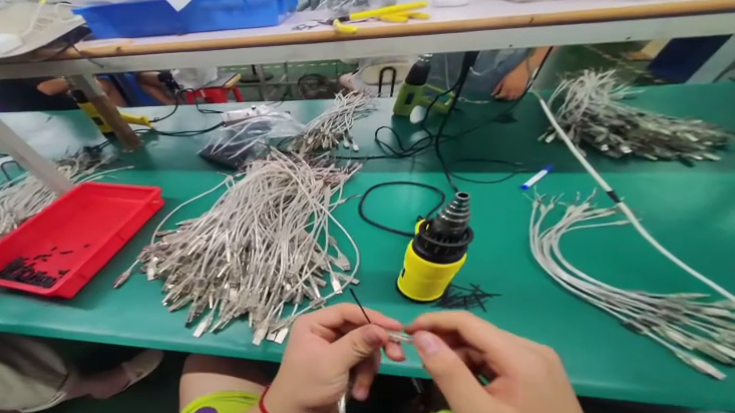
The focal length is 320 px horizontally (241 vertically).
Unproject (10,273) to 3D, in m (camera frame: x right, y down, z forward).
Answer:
(-0.749, 0.190, 0.518)

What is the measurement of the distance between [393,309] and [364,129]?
792 mm

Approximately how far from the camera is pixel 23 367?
624 mm

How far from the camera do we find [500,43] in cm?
47.6

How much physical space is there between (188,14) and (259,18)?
0.111m

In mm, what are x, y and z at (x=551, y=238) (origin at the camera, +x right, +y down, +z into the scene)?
(343, 83, 707)

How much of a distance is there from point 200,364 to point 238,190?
0.457 meters

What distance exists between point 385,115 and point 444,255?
0.907 metres

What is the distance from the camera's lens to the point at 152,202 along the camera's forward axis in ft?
2.212

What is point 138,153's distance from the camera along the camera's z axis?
0.930m

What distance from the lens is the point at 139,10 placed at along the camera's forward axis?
1.426ft

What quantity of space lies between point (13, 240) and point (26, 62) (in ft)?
1.683

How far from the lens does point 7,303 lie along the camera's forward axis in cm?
49.1

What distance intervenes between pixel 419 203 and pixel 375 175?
6.63 inches

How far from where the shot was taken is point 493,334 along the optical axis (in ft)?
0.748

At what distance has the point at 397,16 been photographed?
1.564 ft

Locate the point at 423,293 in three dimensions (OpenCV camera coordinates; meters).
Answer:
(0.081, 0.180, 0.521)

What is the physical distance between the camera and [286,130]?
37.89 inches
